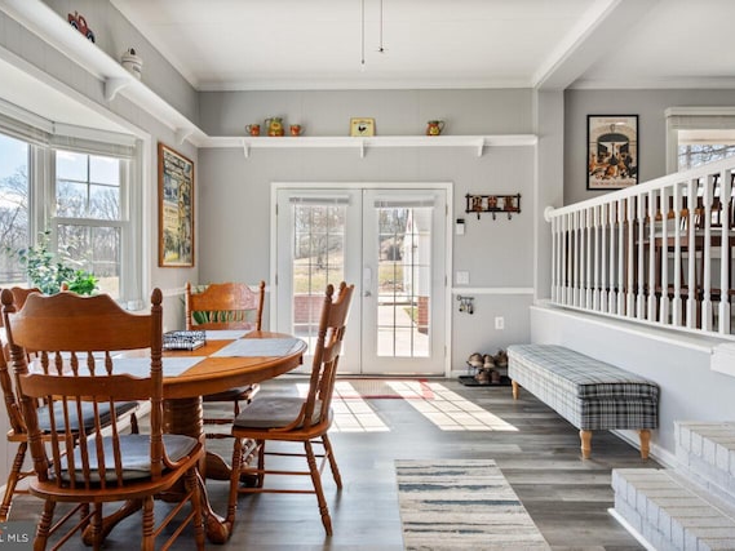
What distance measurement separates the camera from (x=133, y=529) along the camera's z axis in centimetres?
198

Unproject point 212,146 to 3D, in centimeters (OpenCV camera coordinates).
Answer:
(-154, -128, 463)

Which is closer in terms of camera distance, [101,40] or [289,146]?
[101,40]

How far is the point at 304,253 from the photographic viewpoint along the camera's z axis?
467 cm

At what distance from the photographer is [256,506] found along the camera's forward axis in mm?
2183

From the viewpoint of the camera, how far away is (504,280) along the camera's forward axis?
4.65 meters

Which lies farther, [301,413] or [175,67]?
[175,67]

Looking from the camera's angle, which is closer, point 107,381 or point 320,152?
point 107,381

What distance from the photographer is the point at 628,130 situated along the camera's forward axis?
459cm

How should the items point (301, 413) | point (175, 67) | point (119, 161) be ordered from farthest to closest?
point (175, 67) → point (119, 161) → point (301, 413)

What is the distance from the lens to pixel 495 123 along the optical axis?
4.64 m

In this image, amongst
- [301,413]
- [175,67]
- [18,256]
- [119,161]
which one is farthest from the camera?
[175,67]

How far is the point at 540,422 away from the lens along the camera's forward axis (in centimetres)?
335

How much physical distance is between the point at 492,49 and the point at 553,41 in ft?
1.55

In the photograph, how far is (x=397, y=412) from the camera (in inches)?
141

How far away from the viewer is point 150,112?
360cm

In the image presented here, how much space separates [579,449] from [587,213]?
177 centimetres

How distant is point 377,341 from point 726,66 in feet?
13.4

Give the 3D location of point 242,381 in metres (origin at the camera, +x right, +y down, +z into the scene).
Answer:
(-0.46, 0.38, 1.70)

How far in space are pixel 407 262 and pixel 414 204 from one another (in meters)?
0.57

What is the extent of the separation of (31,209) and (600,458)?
371cm

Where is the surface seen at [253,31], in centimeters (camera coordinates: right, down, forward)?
(-88, -190, 364)

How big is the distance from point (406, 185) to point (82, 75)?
2.78 metres
